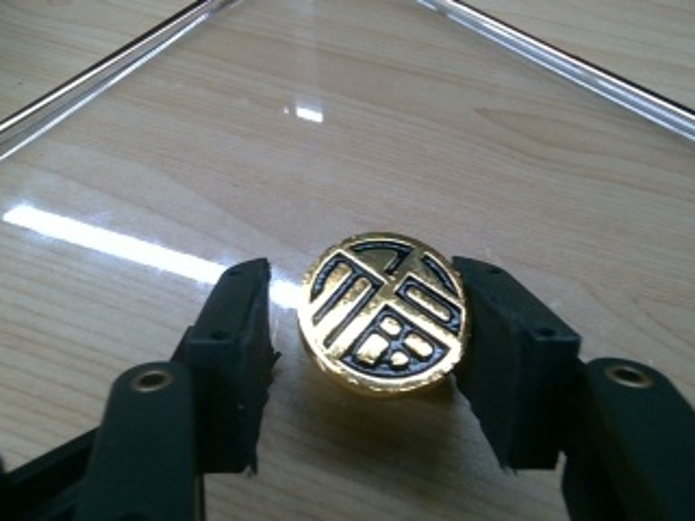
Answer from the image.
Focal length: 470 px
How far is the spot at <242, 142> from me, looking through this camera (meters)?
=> 0.143 m
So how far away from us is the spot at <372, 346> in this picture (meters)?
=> 0.088 m
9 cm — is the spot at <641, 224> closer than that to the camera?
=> no
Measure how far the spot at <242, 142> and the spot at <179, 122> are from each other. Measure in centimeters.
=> 2.2 cm
